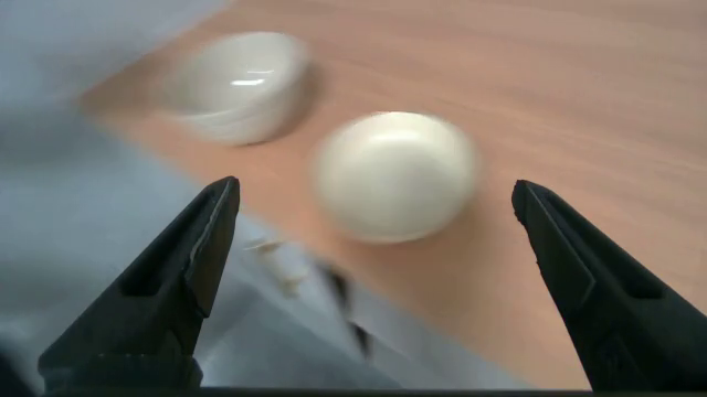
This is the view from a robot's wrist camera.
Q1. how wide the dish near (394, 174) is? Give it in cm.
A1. Looks like 13.7 centimetres.

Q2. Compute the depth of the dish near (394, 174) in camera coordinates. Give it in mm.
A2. About 307 millimetres from the camera.

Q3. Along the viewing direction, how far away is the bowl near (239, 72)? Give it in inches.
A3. The depth is 16.6 inches.

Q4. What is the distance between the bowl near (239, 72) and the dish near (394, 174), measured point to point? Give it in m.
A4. Close to 0.239 metres.

